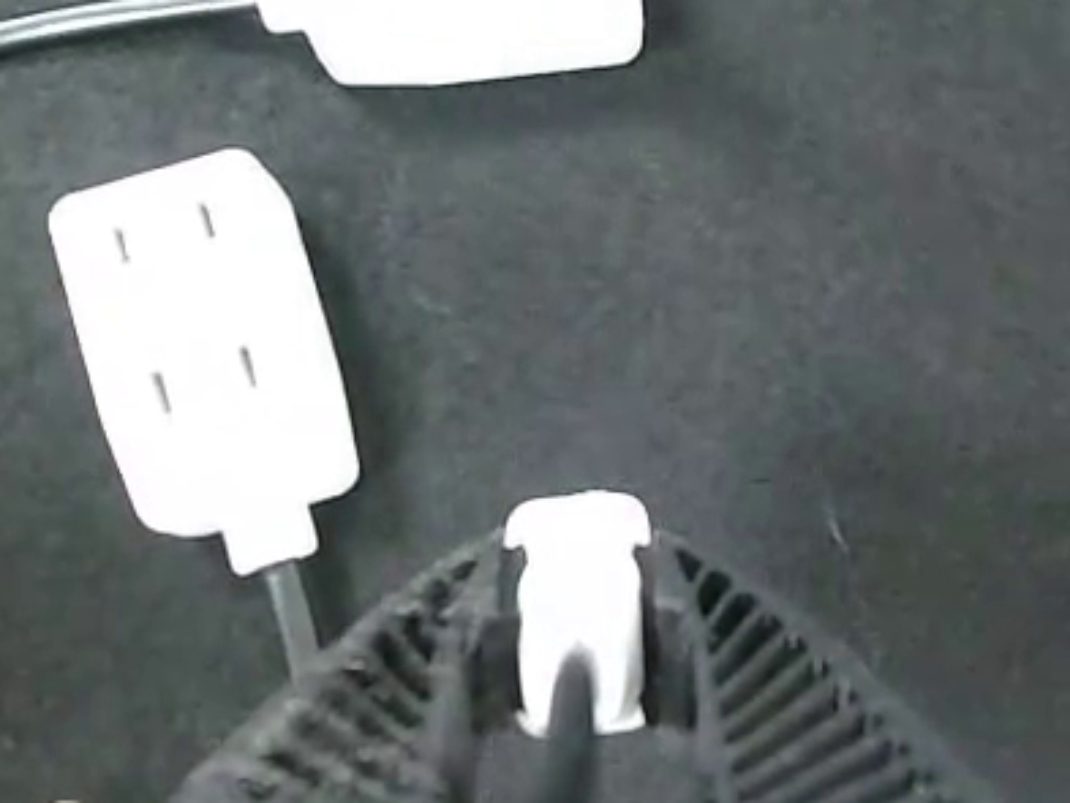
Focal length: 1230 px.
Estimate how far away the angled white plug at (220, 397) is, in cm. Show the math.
Physical span ≈ 5.6 cm
Opposite edges: (156, 172), (269, 568)
Apparent span = √((269 − 156)² + (568 − 172)²) = 412 px
Distance from the camera = focal length × physical span ÷ apparent span = 1230 × 5.6 ÷ 412 = 16.7 cm
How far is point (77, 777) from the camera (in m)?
0.175
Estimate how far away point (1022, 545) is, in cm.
18.0
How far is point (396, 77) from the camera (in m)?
0.186
